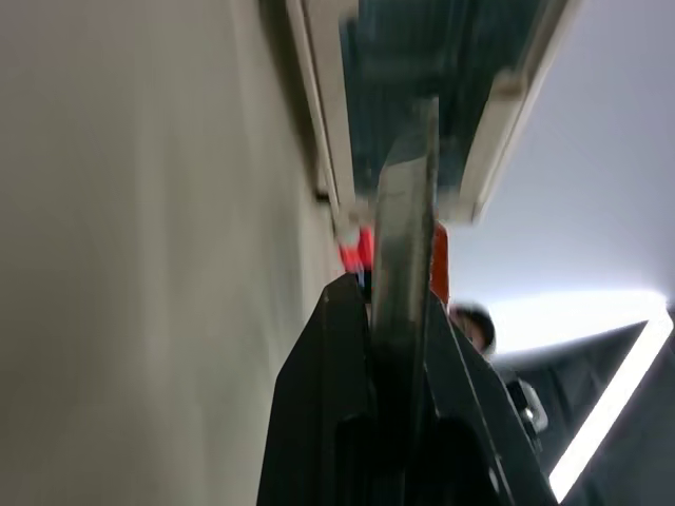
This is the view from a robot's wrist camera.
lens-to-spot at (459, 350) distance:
6.6 cm
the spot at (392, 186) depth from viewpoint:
6.4 cm
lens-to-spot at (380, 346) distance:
6.2 cm
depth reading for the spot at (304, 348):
6.9 cm
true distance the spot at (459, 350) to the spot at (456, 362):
0.3 cm
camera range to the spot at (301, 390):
6.2 cm
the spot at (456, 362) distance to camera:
6.4 cm
